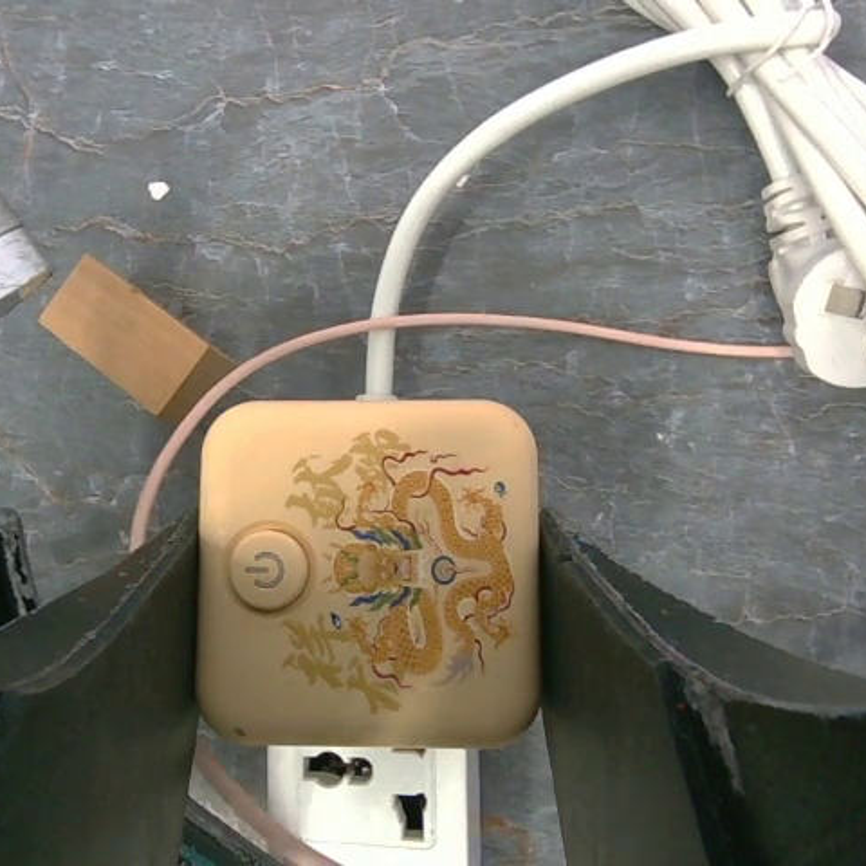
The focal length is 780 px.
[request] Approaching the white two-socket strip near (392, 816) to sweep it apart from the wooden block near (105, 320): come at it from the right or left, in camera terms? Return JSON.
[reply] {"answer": "left"}
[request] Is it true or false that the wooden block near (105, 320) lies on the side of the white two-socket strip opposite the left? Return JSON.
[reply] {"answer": "false"}
